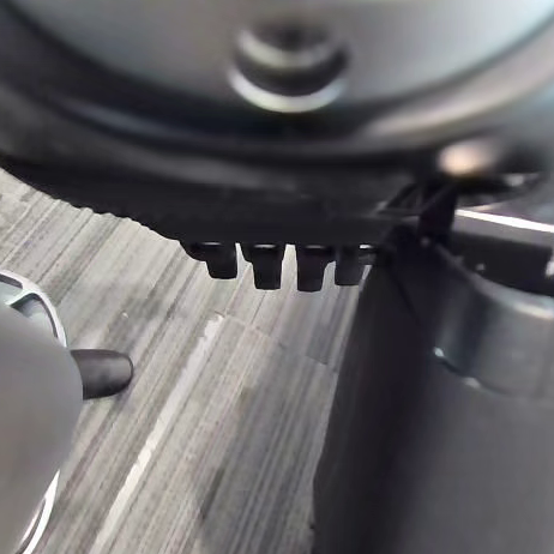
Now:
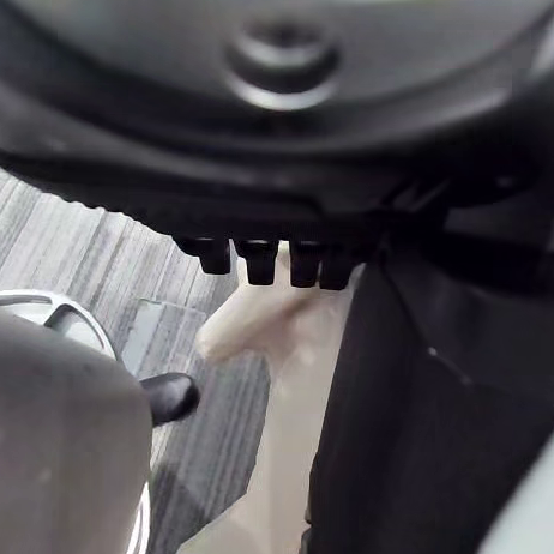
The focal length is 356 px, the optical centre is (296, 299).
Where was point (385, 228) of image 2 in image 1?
on the gripper
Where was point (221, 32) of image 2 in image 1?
moved
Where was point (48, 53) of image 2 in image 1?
on the gripper
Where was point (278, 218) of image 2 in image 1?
on the gripper
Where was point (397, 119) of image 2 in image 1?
moved
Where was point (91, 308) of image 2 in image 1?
[165, 308]
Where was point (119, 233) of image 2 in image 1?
hidden
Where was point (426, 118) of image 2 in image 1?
moved
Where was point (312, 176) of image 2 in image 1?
on the gripper
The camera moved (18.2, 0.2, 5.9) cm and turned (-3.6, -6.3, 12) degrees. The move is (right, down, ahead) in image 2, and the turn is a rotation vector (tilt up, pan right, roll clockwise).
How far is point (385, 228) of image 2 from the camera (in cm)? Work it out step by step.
In image 1: it moves with the camera, so can't triangulate
Depth ≈ 6.3 cm
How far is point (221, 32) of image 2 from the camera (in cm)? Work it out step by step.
In image 1: it moved, so can't triangulate
Depth ≈ 4.1 cm
